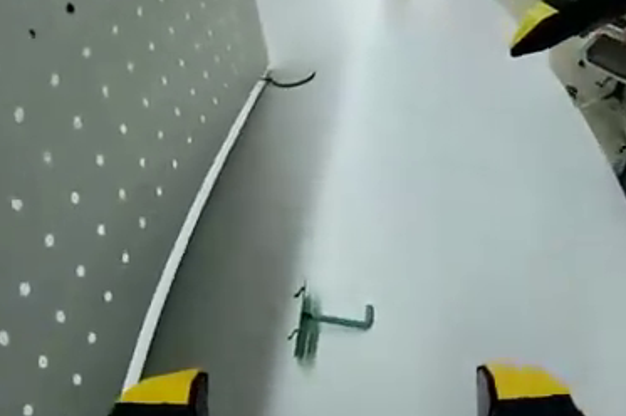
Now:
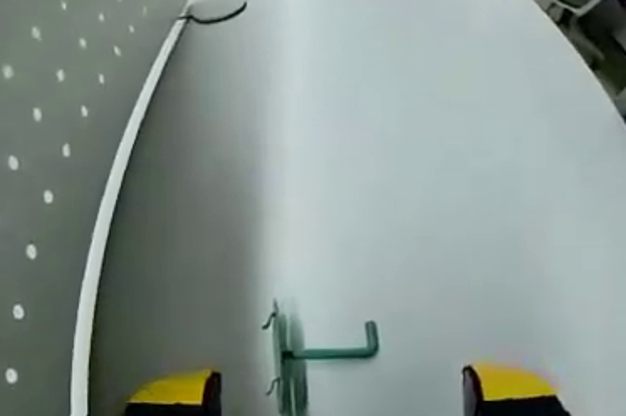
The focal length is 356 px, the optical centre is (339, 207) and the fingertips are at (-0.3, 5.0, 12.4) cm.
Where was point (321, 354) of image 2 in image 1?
[332, 320]
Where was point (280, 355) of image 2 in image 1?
[302, 314]
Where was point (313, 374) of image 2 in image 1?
[323, 334]
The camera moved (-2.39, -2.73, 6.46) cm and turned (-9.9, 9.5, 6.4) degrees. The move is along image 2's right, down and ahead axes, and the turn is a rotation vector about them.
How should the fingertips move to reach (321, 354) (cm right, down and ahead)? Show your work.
In image 1: (332, 320)
Lens distortion: small
Without the rotation = (332, 320) rotated by (9.9, -9.5, -6.4) degrees = (283, 260)
Disparity in y = 260 − 354 = -94 px
Pixels from centre = 260 − 207 = 53 px
Depth = (focal length × move down − pixels from centre × move ahead) ÷ disparity = (356 × (-2.73) − 53 × 6.46) ÷ (-94) = (-971.88 − 342.38) ÷ (-94) = -1314.26 ÷ (-94) = 14.0 cm
Right of the camera ≈ -0.8 cm
Down from the camera ≈ 6.1 cm
From the fingertips = (right, down, depth) − fingertips = (-0.8, 6.1, 14.0) − (-0.3, 5.0, 12.4) = (-0.5, 1.1, 1.6) cm
Is that point where the fingertips would close? maybe
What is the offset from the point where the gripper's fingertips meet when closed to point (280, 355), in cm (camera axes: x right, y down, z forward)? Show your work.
In image 1: (302, 314)
Lens distortion: small
Without the rotation = (302, 314) rotated by (9.9, -9.5, -6.4) degrees = (252, 258)
Disparity in y = 258 − 355 = -97 px
Pixels from centre = 258 − 207 = 51 px
Depth = (focal length × move down − pixels from centre × move ahead) ÷ disparity = (356 × (-2.73) − 51 × 6.46) ÷ (-97) = (-971.88 − 329.46) ÷ (-97) = -1301.34 ÷ (-97) = 13.4 cm
Right of the camera ≈ -2.4 cm
Down from the camera ≈ 6.0 cm
From the fingertips = (right, down, depth) − fingertips = (-2.4, 6.0, 13.4) − (-0.3, 5.0, 12.4) = (-2.1, 1.0, 1.0) cm
Is that point where the fingertips would close? maybe
